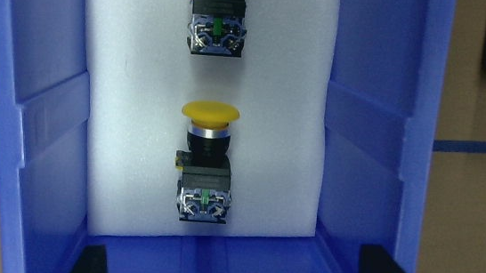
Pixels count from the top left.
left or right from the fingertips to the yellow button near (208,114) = Left.
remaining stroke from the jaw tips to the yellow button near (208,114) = 0.110 metres.
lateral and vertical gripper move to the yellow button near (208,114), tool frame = Left by 0.011 metres / up by 0.039 metres.
